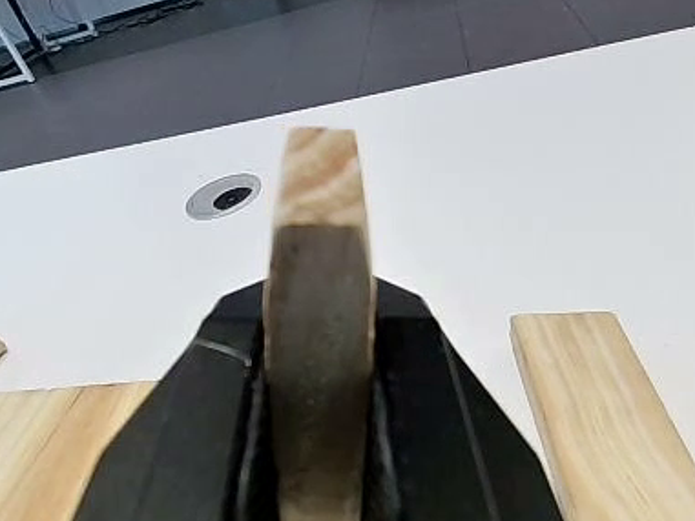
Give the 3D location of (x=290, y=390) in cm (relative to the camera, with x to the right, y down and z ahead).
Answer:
(-0.7, 1.7, 7.0)

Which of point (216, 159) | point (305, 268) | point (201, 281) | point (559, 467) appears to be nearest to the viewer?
point (305, 268)

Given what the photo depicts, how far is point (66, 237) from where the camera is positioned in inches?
15.88

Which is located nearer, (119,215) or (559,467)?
(559,467)

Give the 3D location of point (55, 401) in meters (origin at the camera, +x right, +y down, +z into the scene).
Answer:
(-0.123, 0.059, 0.229)

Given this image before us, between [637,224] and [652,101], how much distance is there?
5.06 inches

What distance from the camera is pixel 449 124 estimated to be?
0.391 m

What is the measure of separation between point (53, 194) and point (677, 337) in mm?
475

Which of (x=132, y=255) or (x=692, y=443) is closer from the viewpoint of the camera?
(x=692, y=443)

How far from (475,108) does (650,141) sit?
124mm

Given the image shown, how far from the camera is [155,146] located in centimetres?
50.9

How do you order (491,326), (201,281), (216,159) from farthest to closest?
(216,159), (201,281), (491,326)

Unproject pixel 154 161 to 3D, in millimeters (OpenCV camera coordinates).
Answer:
(-171, -88, 480)

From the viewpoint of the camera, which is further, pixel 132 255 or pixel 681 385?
pixel 132 255

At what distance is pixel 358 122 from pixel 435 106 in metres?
0.060

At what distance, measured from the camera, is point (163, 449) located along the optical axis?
60 mm

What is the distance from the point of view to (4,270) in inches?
15.15

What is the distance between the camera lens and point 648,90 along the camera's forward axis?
360mm

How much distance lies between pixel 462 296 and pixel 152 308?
0.170m

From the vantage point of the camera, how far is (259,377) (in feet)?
0.230

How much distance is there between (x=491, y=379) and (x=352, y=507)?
149 mm

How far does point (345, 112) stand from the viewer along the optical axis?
0.458 m

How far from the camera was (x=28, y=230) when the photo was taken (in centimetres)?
42.9
